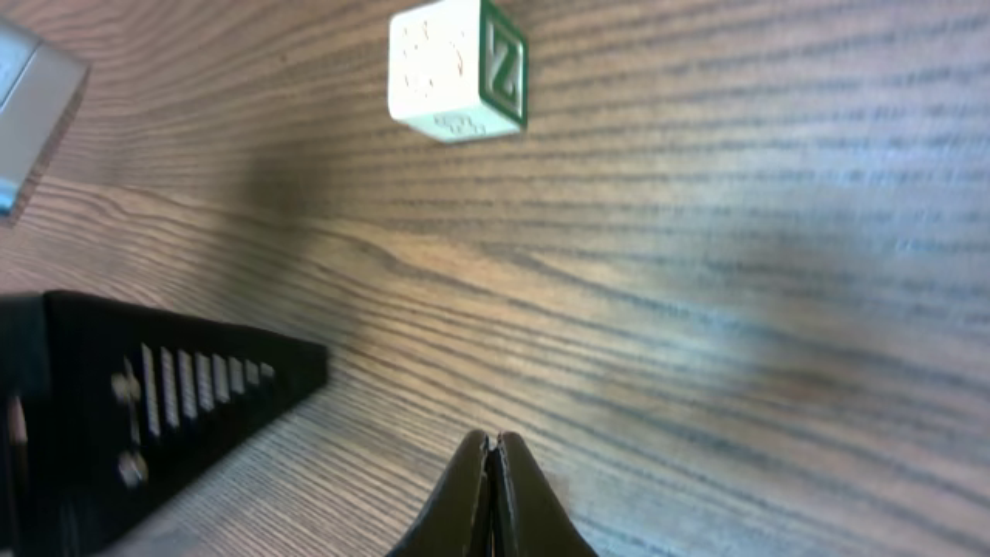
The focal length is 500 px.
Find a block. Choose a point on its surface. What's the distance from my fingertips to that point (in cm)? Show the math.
Where the fingertips would meet: at (489, 461), depth ≈ 9.5 cm
Block: at (458, 48), depth ≈ 13.6 cm
Ahead = object depth − fingertip depth = 13.6 − 9.5 = 4.1 cm
Right of the fingertips ≈ -0.8 cm
Down from the fingertips ≈ -9.7 cm
Total distance = √(ahead² + right² + down²) = √(4.1² + (-0.8)² + (-9.7)²) = 10.6 cm
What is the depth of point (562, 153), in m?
0.154
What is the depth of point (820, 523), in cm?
11.9
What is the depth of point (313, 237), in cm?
20.5
